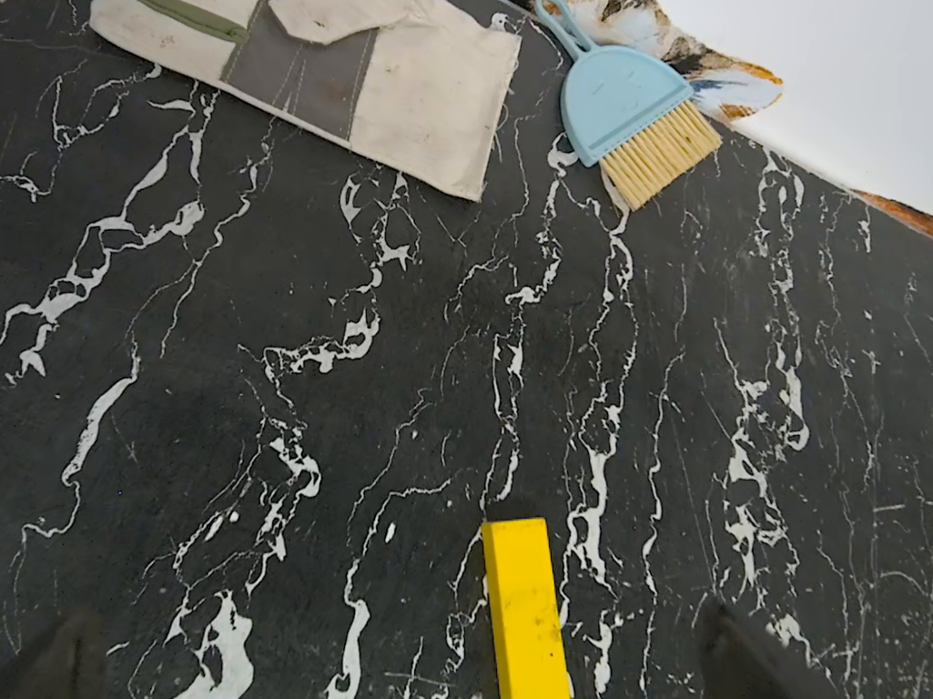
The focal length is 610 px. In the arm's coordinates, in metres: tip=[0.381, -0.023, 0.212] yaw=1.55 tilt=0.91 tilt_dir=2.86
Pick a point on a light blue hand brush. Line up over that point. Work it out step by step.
Light blue hand brush: at (640, 130)
Spot straight below the gripper: (263, 592)
Error right in the picture ≈ 0.229 m
Error up in the picture ≈ 0.270 m
Picture right, in the arm's axes = (cos(yaw), sin(yaw)) = (cos(1.55), sin(1.55)) = (0.021, 1.000)
Picture up, in the arm's axes = (-sin(yaw), cos(yaw)) = (-1.000, 0.021)
Move = error right · picture right + error up · picture up = 0.229 · (0.021, 1.000) + 0.270 · (-1.000, 0.021) = (-0.265, 0.235) m
Goal = tip + move = (0.381, -0.023) + (-0.265, 0.235) = (0.116, 0.212) m
Length of the move = √((-0.265)² + 0.235²) = 0.354 m
Lined up to begin with (within 0.02 m)? 0.354 ≥ 0.02, so no
